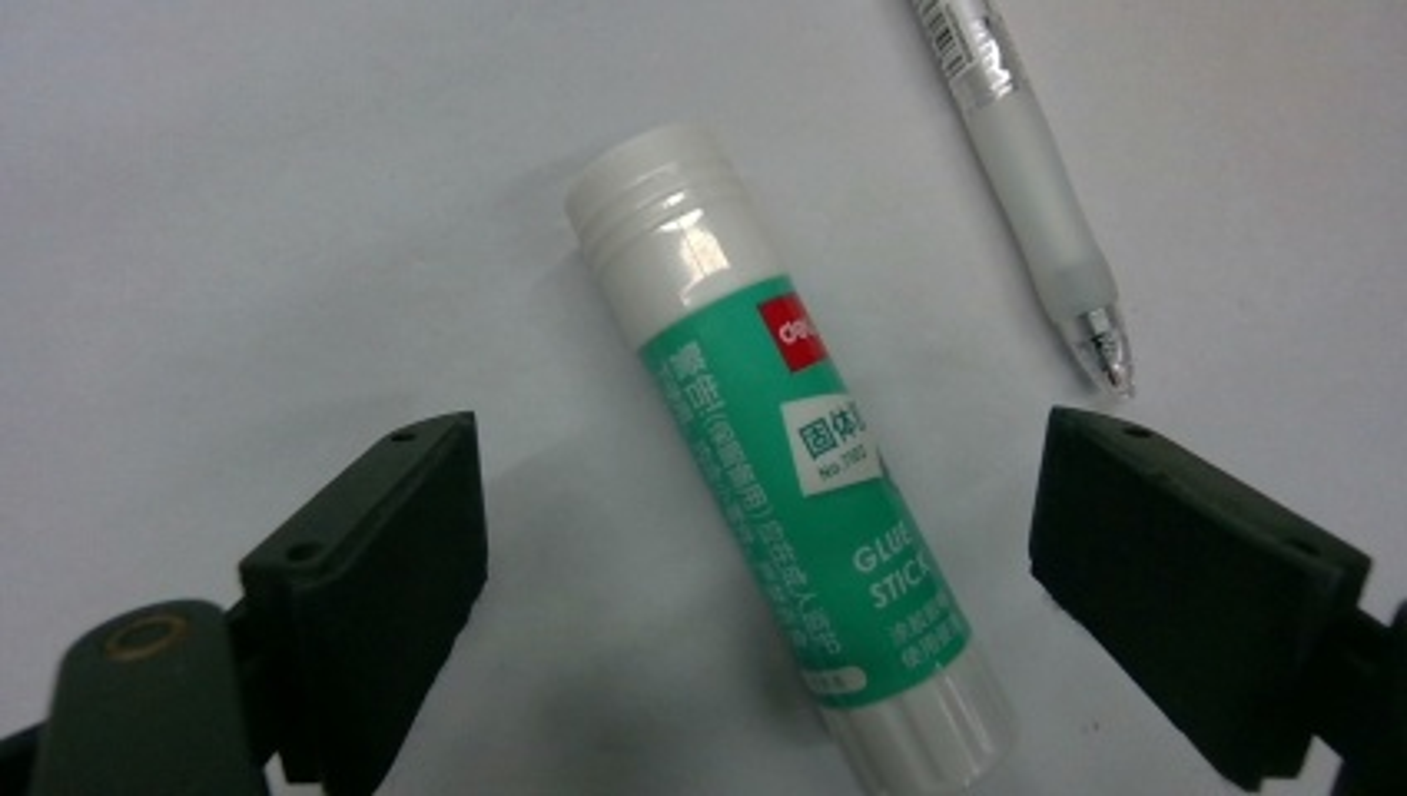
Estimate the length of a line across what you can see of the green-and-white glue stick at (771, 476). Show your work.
Actual span ≈ 2.3 cm
Endpoints: (718, 505), (868, 426)
Span in the image = √((868 - 718)² + (505 - 426)²) = 170 px
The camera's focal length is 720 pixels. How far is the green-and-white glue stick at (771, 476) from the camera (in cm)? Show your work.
Distance from the camera = focal length · actual span / span in the image = 720 · 2.3 / 170 = 9.7 cm
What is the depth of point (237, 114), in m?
0.12
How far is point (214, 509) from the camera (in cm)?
10.9
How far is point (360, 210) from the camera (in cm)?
11.7
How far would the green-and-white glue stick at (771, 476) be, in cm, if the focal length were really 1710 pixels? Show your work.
Distance from the camera = focal length · actual span / span in the image = 1710 · 2.3 / 170 = 23.1 cm
